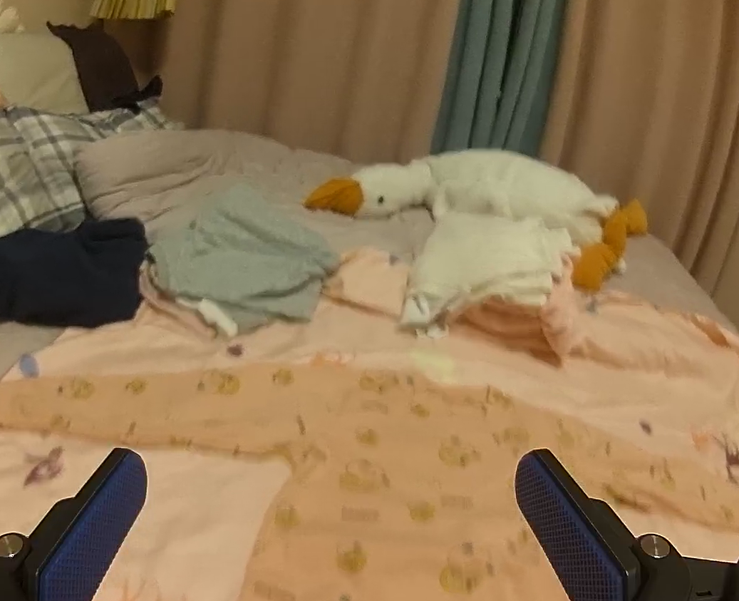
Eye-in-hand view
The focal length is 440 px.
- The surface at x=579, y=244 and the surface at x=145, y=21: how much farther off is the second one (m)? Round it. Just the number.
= 0.32
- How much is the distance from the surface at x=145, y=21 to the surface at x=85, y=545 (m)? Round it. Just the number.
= 1.75
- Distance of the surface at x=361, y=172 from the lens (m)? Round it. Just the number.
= 0.98
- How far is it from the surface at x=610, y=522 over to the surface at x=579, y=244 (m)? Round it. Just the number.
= 0.94
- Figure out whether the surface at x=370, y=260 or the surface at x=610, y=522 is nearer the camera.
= surface at x=610, y=522
